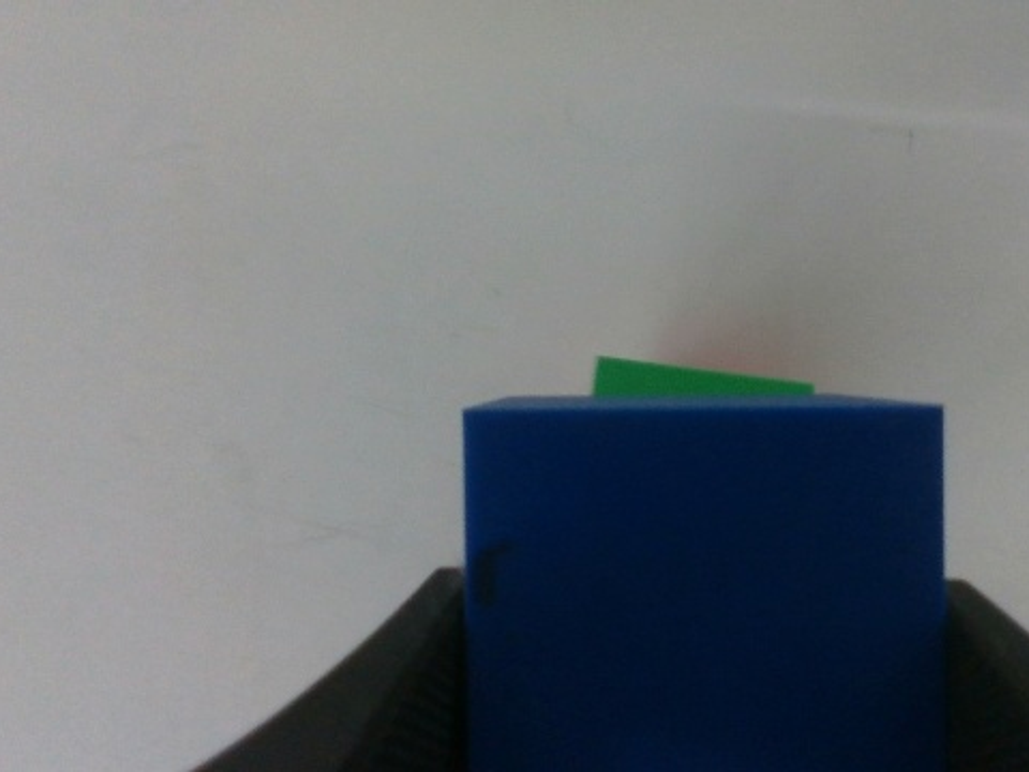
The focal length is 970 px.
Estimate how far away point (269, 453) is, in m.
0.311
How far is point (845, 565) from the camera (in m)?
0.104
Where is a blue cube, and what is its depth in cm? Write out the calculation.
Pixel: (708, 603)
Endpoints: (468, 584), (944, 584)
Size in the image = 944 - 468 = 476 px
Real size ≈ 5.1 cm
Depth = focal length * real size / size in the image = 970 * 5.1 / 476 = 10.4 cm
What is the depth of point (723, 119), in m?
0.322
